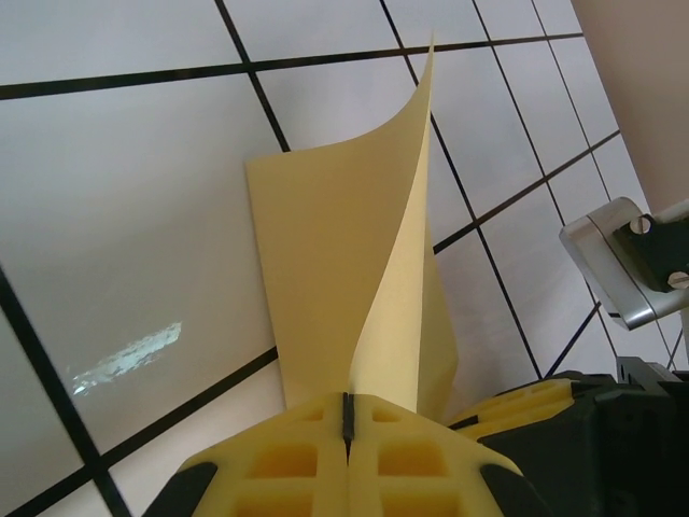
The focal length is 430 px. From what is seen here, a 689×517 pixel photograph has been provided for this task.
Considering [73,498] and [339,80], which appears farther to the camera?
[339,80]

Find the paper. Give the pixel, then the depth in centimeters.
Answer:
(322, 269), 14.7 centimeters

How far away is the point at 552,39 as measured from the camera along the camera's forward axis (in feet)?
1.187

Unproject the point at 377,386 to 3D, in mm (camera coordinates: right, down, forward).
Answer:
(8, 30, 102)

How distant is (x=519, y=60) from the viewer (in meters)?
0.311

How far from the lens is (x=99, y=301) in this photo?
117 millimetres

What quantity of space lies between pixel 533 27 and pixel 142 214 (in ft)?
1.143

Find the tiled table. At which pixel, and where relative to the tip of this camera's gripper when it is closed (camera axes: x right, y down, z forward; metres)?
(118,215), offset (-0.067, -0.047, 0.031)

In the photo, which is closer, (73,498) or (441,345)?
(73,498)

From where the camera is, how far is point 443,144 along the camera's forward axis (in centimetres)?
23.1

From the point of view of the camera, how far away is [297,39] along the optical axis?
18.2 centimetres

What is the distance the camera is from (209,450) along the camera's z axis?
68mm

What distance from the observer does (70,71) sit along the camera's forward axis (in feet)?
0.408

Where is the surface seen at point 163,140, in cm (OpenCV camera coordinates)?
(-5.8, -3.9, 13.7)

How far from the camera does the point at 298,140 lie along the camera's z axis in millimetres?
171

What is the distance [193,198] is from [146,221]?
0.017 metres

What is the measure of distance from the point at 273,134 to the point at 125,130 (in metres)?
0.054

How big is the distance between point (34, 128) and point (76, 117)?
1.1 centimetres
